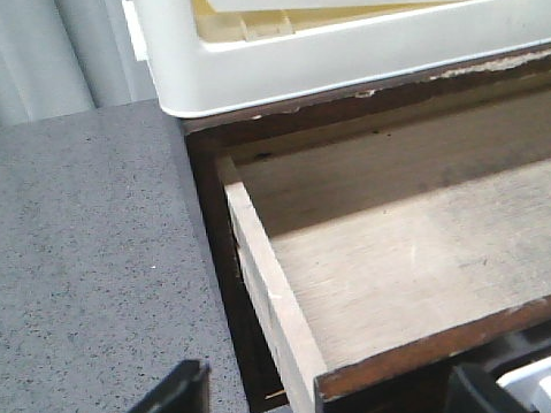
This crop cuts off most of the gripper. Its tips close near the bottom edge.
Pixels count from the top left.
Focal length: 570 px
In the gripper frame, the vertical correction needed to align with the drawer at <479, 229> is 3 cm down.
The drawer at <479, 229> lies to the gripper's right.
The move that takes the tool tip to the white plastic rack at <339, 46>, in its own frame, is 1 cm right, 6 cm up and 17 cm forward.
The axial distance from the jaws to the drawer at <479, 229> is 20 cm.
